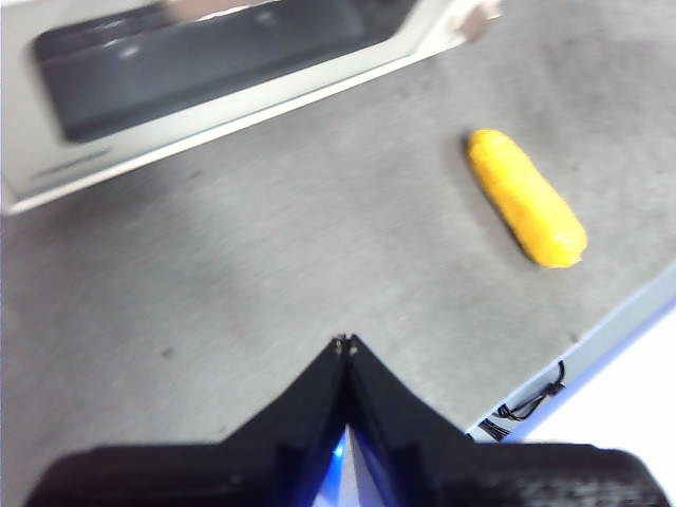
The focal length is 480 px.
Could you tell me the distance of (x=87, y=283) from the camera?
0.980 ft

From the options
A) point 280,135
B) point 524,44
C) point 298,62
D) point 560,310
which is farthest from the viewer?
point 524,44

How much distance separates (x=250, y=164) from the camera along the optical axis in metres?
0.355

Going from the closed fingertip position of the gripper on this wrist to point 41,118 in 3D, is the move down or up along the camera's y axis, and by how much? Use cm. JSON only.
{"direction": "up", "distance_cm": 8.7}

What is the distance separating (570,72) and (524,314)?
266mm

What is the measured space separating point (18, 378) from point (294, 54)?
9.65 inches

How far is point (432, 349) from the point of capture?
0.361 meters

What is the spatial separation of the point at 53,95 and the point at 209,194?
5.78 inches

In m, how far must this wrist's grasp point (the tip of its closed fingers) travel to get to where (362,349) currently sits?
0.008

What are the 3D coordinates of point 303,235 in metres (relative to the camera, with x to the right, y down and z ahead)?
(-0.031, -0.014, 0.353)

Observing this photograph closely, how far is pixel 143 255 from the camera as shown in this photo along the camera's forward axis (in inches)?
12.35

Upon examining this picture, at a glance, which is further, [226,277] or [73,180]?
[226,277]

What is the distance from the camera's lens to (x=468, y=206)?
408mm

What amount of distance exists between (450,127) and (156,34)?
28.1 cm

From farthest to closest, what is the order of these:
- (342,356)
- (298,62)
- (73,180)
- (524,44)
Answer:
(524,44), (298,62), (73,180), (342,356)

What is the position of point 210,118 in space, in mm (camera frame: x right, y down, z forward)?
(-82, -82, 292)

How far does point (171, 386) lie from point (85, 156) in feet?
0.470

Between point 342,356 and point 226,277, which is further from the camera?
point 226,277

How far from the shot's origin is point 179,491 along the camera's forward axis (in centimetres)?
5.2

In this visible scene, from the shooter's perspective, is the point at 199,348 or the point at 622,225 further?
the point at 622,225

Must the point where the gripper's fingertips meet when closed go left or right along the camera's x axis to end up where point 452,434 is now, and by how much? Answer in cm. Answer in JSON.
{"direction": "right", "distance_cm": 1.7}

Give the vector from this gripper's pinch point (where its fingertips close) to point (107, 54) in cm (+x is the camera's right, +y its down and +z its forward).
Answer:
(-9.9, -11.1, 7.4)

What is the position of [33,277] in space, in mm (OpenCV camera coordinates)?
(-188, 14, 290)

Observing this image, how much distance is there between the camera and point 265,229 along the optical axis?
13.58 inches

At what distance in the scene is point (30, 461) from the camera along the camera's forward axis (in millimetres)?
265

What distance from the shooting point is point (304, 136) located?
376 millimetres

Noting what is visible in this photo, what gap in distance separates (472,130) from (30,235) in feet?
1.150
